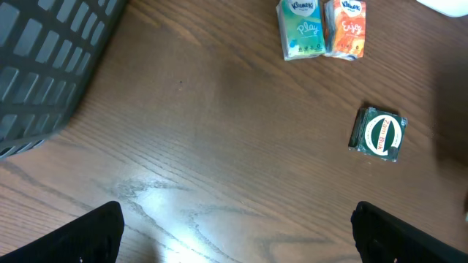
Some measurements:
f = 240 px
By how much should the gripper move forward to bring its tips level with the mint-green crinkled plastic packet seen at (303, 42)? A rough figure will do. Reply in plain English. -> 249 mm.
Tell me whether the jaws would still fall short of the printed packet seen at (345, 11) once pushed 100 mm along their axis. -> yes
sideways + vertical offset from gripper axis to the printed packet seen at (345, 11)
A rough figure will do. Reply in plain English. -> 141 mm right and 79 mm up in the gripper's frame.
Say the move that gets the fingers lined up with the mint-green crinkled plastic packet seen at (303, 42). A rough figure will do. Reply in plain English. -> 85 mm right and 42 mm up to line up with the mint-green crinkled plastic packet seen at (303, 42).
